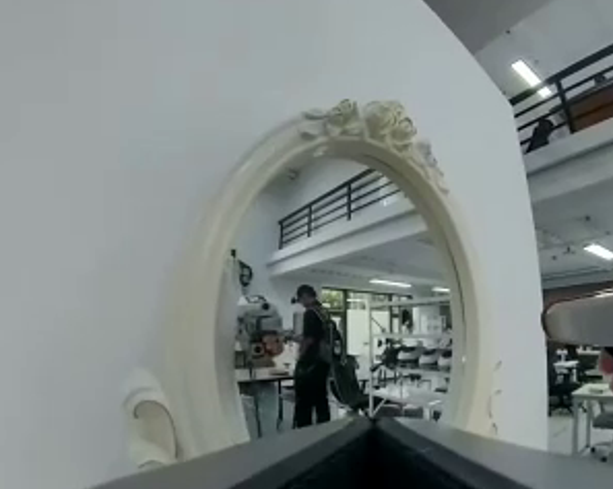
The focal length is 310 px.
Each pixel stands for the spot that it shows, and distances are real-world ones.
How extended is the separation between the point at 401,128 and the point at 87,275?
0.47 metres

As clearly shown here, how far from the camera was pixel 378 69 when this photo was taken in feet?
1.86

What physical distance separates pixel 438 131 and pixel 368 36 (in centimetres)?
25.3

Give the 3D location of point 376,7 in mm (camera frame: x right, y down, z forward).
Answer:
(142, -577, 643)

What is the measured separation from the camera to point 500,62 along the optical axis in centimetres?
370.2

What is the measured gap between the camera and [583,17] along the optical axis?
257.1cm

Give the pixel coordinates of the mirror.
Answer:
[341, 337]

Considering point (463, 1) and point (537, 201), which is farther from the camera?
point (463, 1)

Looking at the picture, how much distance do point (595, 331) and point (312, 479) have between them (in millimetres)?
174

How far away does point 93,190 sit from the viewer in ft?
1.04

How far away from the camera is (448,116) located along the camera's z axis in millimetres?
665

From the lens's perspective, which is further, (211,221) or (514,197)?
(514,197)

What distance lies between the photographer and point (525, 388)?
593 millimetres

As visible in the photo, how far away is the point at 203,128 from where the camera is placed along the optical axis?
0.38 metres

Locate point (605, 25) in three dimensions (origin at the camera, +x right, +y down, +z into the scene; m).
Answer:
(3.766, -3.100, 2.488)

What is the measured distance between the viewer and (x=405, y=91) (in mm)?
593

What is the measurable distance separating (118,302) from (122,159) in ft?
0.50

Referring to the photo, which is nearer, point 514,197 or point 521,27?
point 514,197
